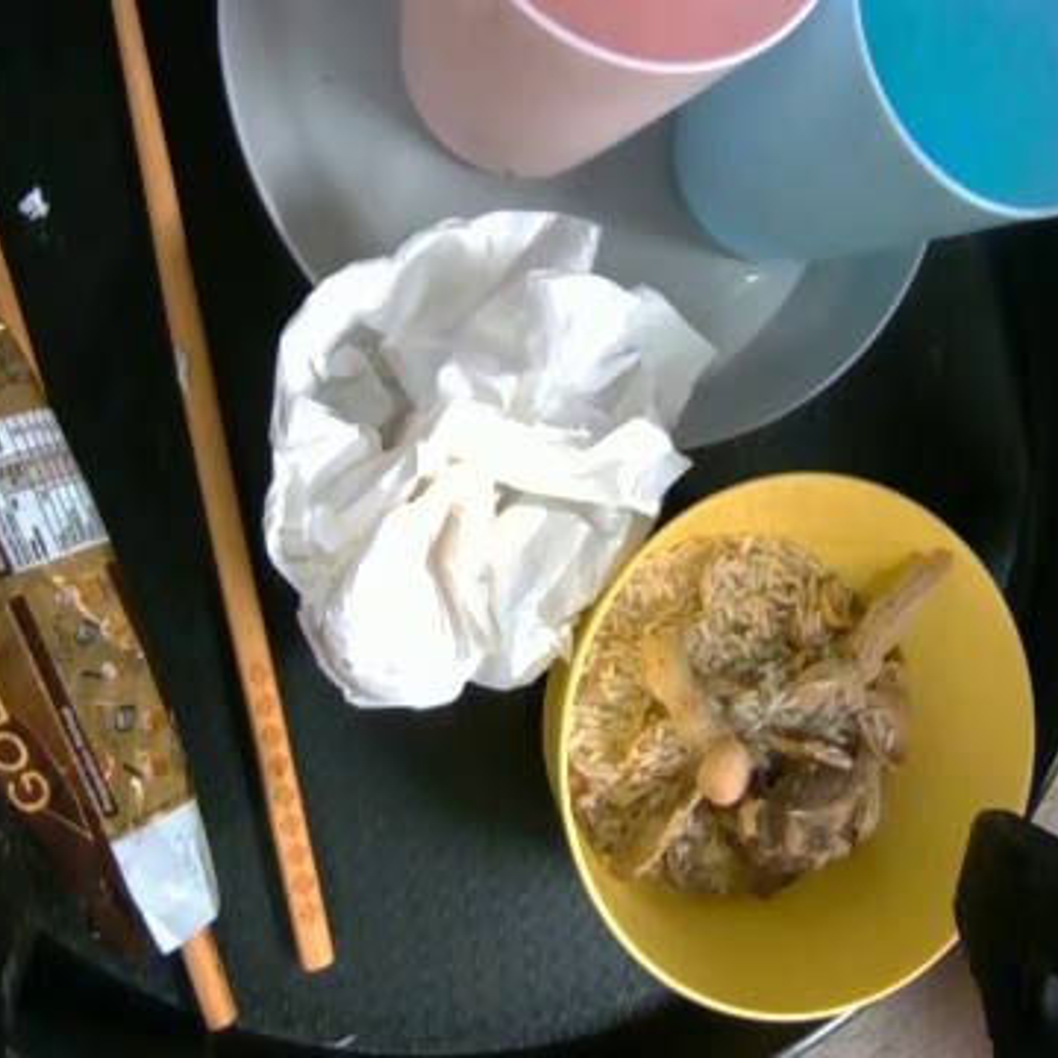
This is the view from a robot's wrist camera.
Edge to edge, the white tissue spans 4 in.
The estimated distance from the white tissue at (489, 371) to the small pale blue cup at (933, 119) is 4 in.
